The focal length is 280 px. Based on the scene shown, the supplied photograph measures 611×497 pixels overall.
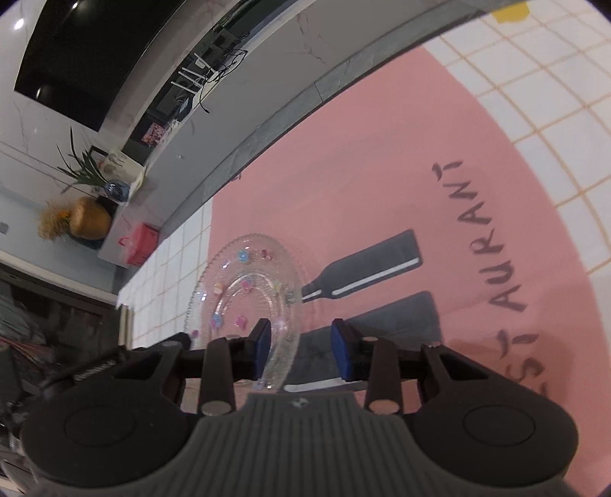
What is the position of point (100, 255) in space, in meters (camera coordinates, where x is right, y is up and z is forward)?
(-1.643, 0.015, 1.925)

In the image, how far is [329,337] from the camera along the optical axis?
0.559 feet

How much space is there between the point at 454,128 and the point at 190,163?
145.4cm

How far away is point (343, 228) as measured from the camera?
19.2 cm

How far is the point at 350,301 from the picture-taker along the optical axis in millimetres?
169

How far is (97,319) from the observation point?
6.866 feet

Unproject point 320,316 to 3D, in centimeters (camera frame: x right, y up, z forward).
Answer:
(1.2, -3.8, 18.0)

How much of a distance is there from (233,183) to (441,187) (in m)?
0.242

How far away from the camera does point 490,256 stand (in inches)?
4.78

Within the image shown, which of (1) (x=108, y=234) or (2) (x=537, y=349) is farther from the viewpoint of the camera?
(1) (x=108, y=234)

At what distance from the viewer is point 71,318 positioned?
202.2 centimetres

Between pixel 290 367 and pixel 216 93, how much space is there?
4.096 feet

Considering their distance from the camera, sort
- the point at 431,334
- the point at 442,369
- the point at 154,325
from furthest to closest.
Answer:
the point at 154,325 > the point at 431,334 > the point at 442,369

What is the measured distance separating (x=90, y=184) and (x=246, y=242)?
1871 millimetres

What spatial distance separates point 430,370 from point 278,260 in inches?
5.86

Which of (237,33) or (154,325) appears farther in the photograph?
(237,33)

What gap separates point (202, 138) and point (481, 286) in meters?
1.409

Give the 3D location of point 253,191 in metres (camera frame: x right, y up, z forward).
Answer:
(-0.049, 0.068, 0.285)

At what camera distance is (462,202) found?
14.0 centimetres

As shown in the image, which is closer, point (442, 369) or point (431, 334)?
point (442, 369)

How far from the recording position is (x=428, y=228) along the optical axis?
0.150 m

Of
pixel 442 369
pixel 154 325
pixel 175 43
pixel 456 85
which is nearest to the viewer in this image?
pixel 442 369

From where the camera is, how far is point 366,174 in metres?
0.192
